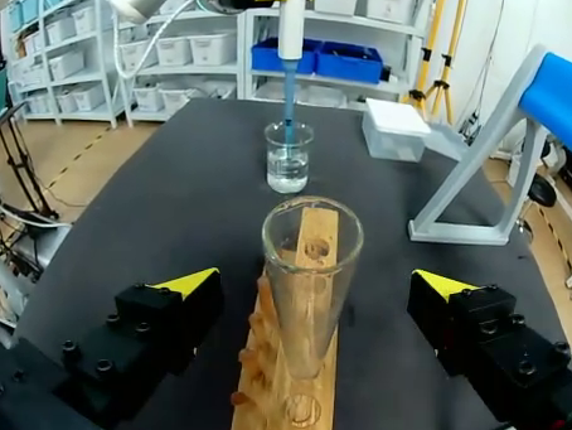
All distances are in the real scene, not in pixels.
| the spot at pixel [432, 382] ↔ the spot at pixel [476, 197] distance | 12.9 in. |
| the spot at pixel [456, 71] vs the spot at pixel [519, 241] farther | The spot at pixel [456, 71]. |
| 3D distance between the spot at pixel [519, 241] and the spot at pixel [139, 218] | 22.2 in. |
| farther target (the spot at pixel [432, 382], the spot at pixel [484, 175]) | The spot at pixel [484, 175]. |
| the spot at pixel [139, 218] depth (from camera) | 13.0 in. |
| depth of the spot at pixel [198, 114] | 22.0 in. |
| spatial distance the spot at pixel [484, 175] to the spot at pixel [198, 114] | 25.0 in. |
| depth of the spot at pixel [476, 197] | 14.6 in. |
